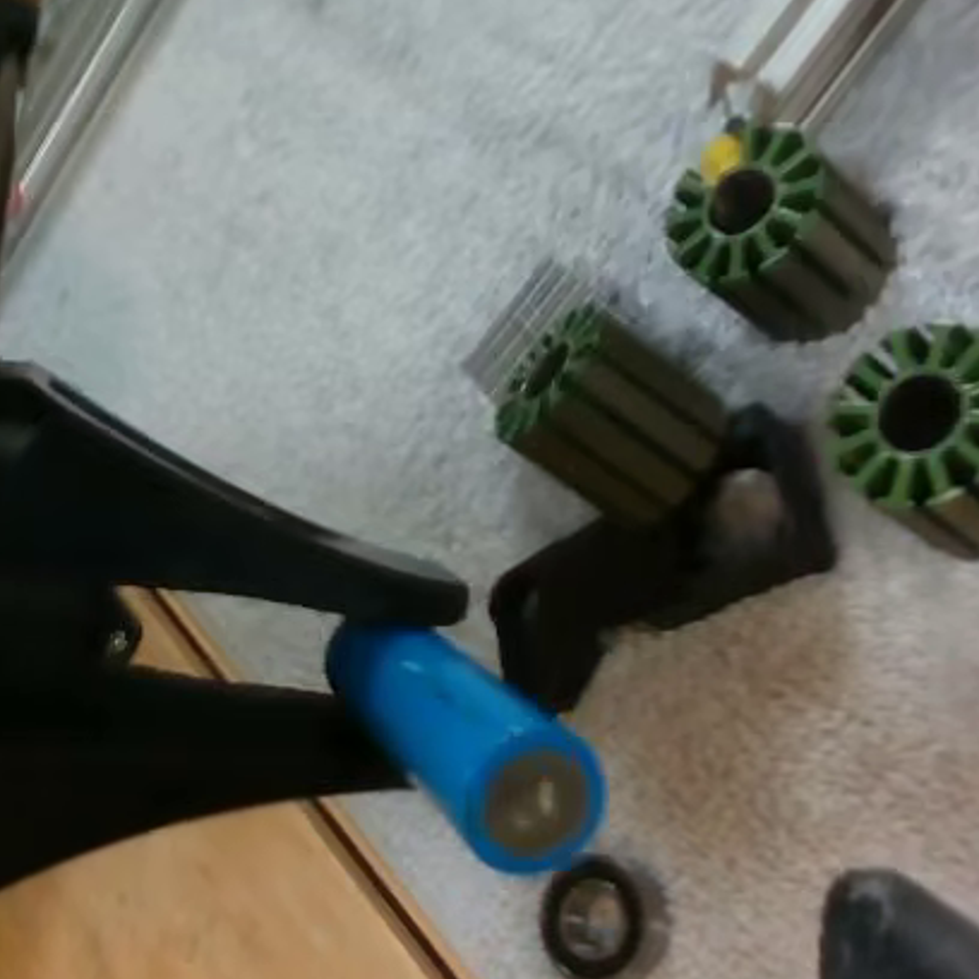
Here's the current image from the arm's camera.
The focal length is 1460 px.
If the photo were cut vertically halfway between the blue cylinder at pixel <507, 771> and the metal fixture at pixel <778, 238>, would the metal fixture be on the left or right piece?
=> right
If the metal fixture must end up exactly halfway across the photo, which way does it travel, left or right?
=> left
If a flash went off at the camera, which object would its light reach first, the metal fixture or the blue cylinder at pixel <507, 771>?
=> the blue cylinder
